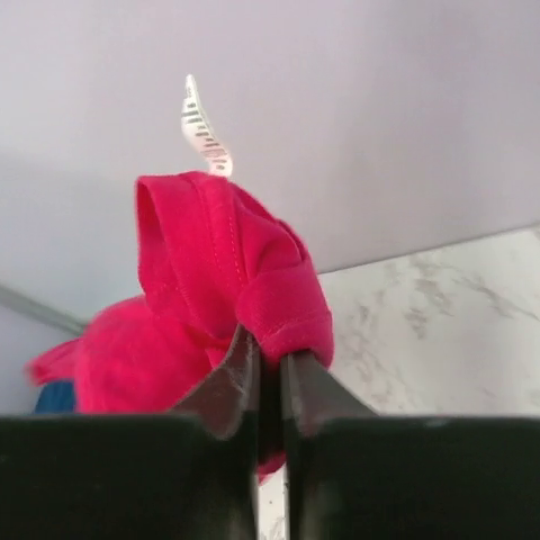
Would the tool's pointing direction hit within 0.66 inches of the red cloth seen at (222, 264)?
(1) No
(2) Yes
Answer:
(1) No
